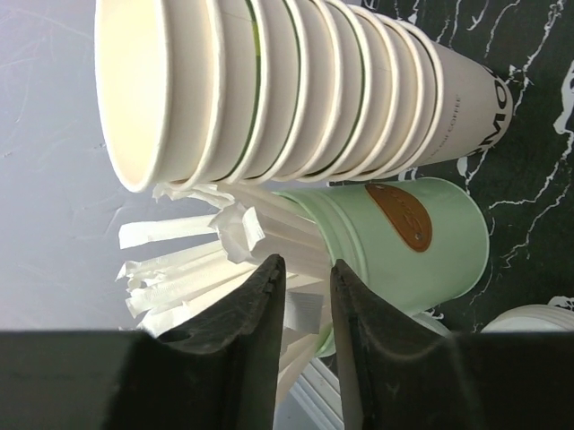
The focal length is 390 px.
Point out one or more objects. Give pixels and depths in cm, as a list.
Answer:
- wrapped straws [172, 264]: 21.7 cm

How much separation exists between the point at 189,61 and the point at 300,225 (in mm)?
94

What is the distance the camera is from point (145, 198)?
0.361m

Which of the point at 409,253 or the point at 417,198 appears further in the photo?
the point at 417,198

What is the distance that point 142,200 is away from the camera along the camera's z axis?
0.360 m

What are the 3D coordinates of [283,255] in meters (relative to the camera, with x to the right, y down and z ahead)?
(-0.001, 0.017, 0.162)

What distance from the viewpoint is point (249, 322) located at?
0.085 meters

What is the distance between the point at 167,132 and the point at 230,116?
0.021 metres

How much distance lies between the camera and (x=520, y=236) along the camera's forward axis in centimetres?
26.4

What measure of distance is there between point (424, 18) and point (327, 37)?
210mm

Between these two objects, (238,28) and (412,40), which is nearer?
(238,28)

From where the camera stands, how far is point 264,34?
0.419ft

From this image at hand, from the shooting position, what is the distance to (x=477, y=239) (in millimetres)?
277

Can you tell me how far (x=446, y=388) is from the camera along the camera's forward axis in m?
0.034

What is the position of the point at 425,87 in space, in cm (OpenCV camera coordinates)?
(6.6, -6.1, 18.1)

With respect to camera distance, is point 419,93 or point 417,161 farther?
point 417,161

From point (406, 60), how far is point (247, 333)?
0.148m

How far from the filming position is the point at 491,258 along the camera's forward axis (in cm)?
28.4
